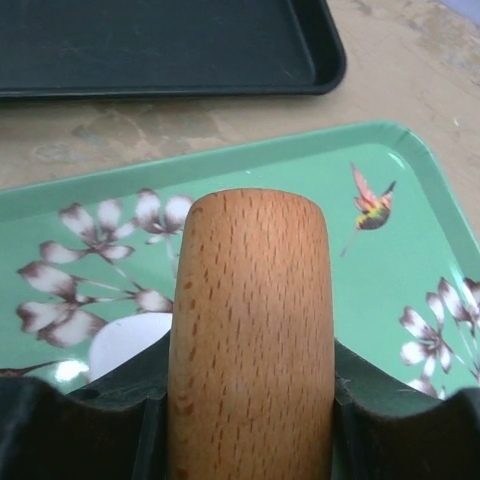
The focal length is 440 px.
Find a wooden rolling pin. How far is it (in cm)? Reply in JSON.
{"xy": [250, 384], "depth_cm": 7.9}
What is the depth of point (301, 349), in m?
0.08
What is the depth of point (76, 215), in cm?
24.0
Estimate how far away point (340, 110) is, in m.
0.34
